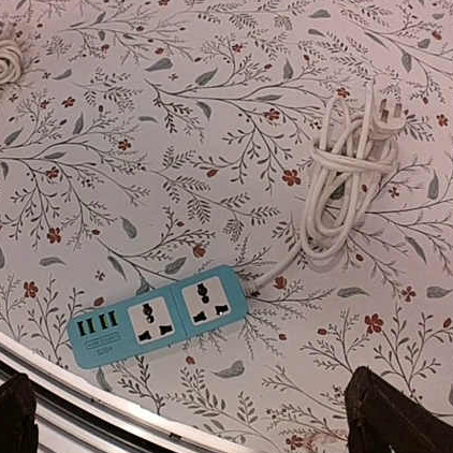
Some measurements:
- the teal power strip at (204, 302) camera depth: 29.7 cm.
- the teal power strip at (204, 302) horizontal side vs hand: Right.
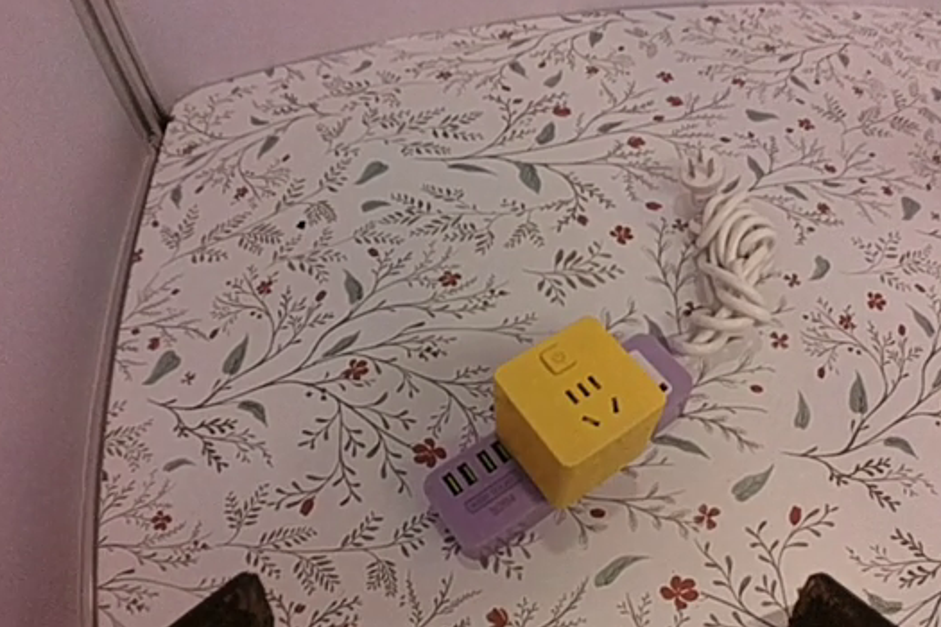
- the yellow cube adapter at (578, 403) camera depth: 26.6 cm.
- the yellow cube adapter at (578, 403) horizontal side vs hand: Right.
